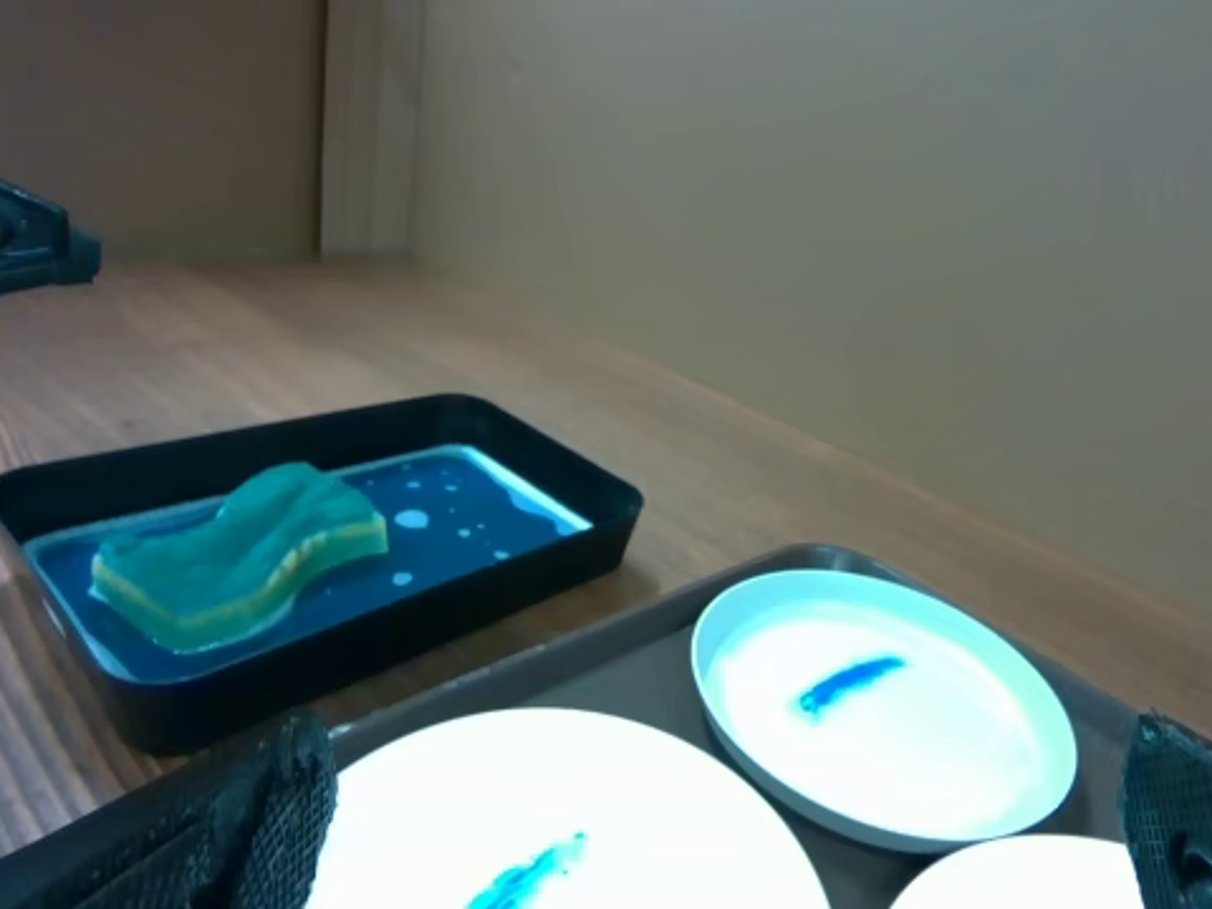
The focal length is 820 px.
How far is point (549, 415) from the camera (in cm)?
65.9
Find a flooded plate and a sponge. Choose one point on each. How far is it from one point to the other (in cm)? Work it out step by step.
Flooded plate: at (890, 718), depth ≈ 39.5 cm
Sponge: at (205, 582), depth ≈ 35.4 cm
Difference in the image plane ≈ 31.4 cm
Depth difference = 39.5 − 35.4 = 4.1 cm
Distance = √(difference in the image plane² + depth difference²) = √(31.4² + 4.1²) = 31.7 cm
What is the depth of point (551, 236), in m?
0.89
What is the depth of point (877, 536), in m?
0.58
